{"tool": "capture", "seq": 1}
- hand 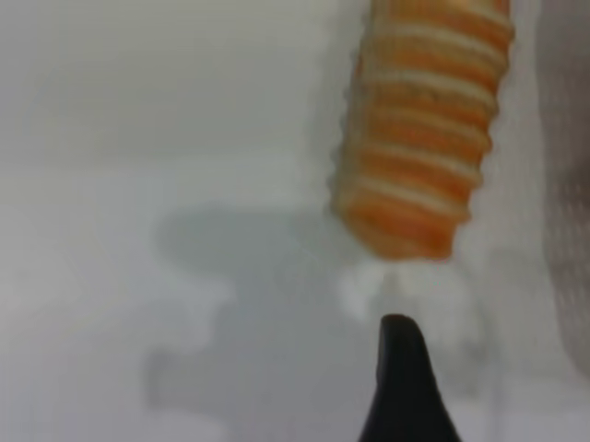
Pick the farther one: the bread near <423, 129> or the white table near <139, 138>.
The white table.
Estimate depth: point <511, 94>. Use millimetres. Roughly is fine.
About 253 mm.
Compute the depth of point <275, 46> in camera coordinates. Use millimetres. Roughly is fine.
About 248 mm.
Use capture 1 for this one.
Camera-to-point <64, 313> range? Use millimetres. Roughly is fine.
About 228 mm.
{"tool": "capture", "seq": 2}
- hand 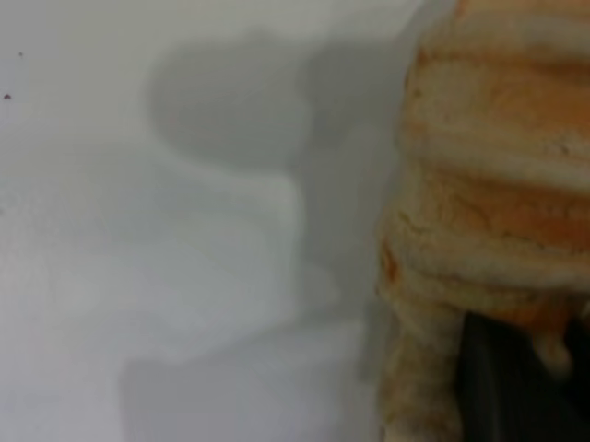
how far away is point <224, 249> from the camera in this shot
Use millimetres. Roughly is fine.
About 115 mm.
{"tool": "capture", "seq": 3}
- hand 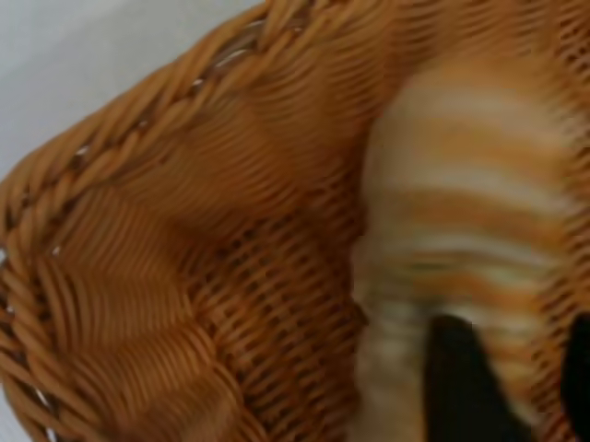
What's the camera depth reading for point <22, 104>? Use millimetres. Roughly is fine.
About 204 mm.
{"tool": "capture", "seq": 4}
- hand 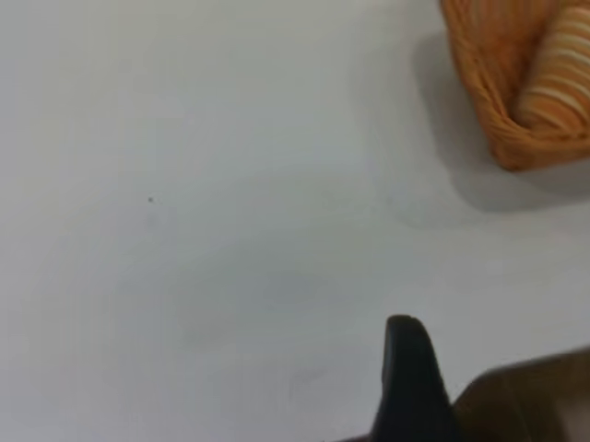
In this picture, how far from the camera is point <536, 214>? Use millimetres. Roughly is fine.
About 457 mm.
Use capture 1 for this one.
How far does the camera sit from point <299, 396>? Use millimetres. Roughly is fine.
About 230 mm.
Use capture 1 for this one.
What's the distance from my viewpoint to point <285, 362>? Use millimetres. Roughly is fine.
About 231 mm.
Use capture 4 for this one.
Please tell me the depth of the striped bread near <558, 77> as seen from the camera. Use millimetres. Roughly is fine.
About 484 mm.
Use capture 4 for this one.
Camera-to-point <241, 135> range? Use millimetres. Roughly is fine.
About 508 mm.
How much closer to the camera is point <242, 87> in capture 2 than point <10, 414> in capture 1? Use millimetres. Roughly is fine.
111 mm.
